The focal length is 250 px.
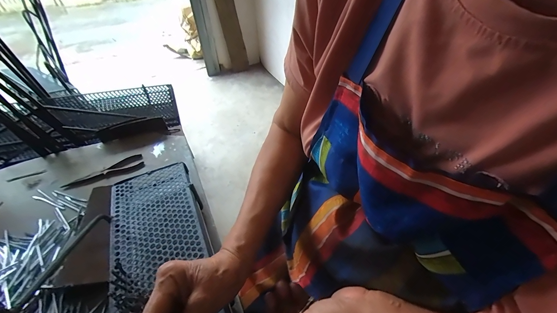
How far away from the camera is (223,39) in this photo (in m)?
2.32

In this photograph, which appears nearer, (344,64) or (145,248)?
(344,64)

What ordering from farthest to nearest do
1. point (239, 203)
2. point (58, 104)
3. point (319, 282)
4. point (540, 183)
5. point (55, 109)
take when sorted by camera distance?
1. point (239, 203)
2. point (58, 104)
3. point (55, 109)
4. point (319, 282)
5. point (540, 183)

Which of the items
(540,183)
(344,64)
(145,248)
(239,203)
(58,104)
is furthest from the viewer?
(239,203)

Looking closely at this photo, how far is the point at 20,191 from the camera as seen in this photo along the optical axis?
24.15 inches

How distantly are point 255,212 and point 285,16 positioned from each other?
185.4cm

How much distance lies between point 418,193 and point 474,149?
1.69 inches

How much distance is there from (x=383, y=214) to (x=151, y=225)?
408mm

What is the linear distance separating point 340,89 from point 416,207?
0.12m

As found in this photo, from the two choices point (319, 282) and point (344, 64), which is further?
point (319, 282)

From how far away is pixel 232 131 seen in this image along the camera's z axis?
1.67 metres

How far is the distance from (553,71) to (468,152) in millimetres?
56

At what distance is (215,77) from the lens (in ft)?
7.77

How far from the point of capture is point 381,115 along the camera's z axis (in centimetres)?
20.5

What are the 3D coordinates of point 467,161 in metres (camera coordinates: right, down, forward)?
(0.121, 0.003, 0.160)

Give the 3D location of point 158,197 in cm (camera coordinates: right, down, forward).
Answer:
(-23.7, 8.1, 49.0)

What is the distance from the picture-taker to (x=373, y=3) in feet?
0.62

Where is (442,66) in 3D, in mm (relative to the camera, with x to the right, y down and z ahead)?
(101, -55, 152)

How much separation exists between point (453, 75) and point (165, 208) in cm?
47.6

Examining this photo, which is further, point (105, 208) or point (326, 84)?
point (105, 208)

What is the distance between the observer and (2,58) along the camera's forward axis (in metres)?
0.66

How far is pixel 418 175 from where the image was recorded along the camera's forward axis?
15.5 centimetres

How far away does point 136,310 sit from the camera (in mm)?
302
